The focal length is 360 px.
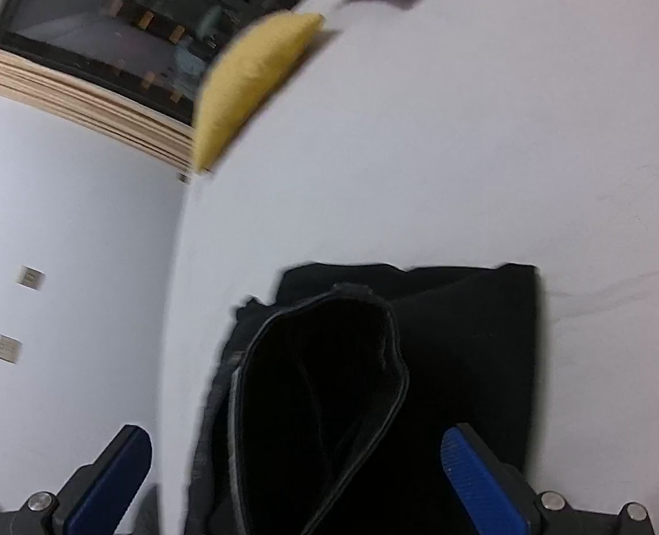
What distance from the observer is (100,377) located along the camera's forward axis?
1.23 meters

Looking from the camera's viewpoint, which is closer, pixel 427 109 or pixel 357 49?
pixel 427 109

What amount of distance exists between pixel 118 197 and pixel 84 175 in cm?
29.3

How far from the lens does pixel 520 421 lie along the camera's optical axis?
150mm

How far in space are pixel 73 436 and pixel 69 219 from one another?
117.7 centimetres

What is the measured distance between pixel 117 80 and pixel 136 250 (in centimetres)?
161.3

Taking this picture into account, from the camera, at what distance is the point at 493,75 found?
0.897 feet

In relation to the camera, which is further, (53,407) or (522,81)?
(53,407)

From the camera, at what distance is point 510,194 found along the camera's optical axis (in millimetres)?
220

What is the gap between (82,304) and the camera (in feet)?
4.45

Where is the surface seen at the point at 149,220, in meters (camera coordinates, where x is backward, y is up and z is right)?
(-2.020, 0.329, -1.116)

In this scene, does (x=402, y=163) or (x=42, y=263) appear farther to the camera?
(x=42, y=263)

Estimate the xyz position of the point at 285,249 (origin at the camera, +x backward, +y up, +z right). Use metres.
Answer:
(-0.396, 0.020, -0.049)

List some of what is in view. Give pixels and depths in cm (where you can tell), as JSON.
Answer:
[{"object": "wooden sill", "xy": [76, 108], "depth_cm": 191.5}, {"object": "dark window", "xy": [110, 21]}]

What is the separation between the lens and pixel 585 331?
0.15 meters

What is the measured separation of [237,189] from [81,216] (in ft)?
5.27

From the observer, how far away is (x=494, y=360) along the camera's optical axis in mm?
171

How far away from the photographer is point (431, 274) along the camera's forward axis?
237mm
